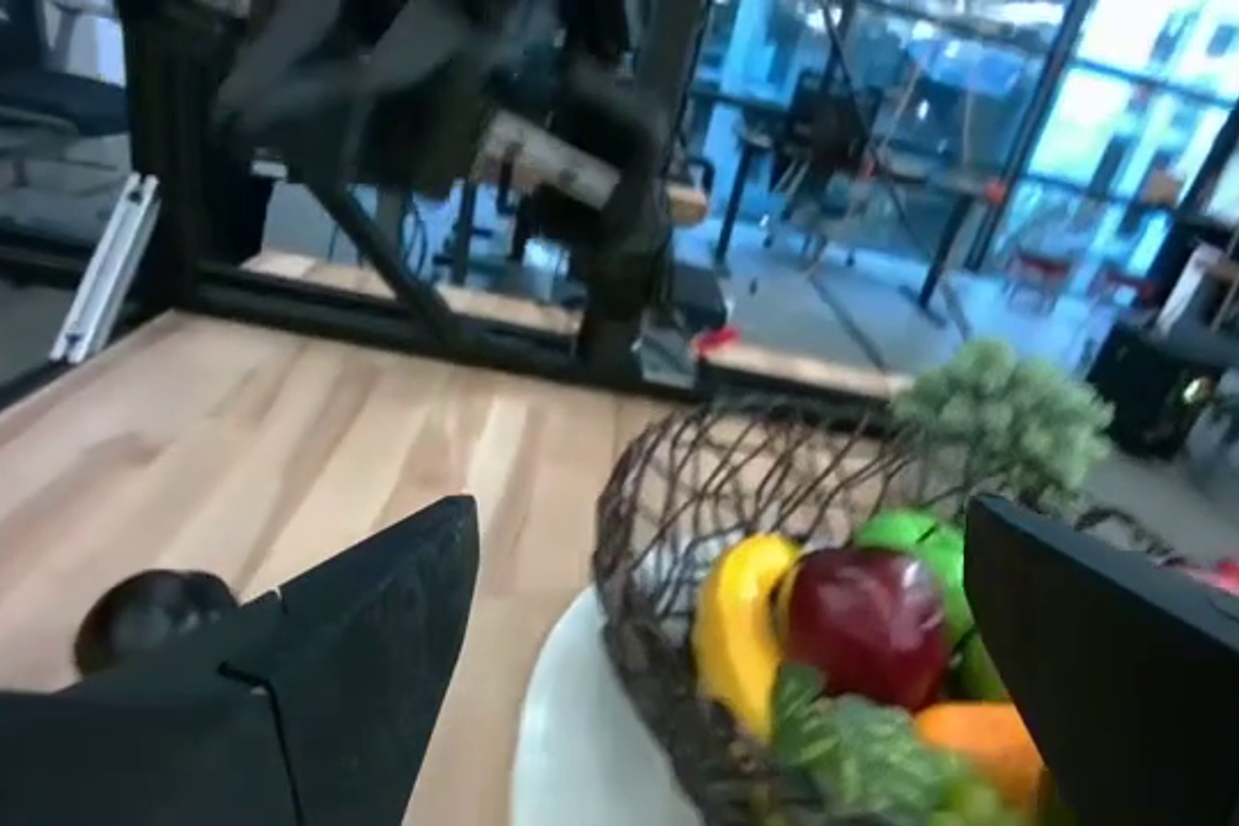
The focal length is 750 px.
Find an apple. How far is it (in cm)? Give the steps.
Pixel: (861, 609)
Edges: (779, 606), (943, 638)
Span in the image = sqrt((943 - 779)**2 + (638 - 606)**2) = 167 px
Real span ~ 7.1 cm
Depth = focal length * real span / span in the image = 750 * 7.1 / 167 = 31.9 cm
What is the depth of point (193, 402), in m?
0.499
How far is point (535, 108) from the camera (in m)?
0.253
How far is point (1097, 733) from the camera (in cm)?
7.8
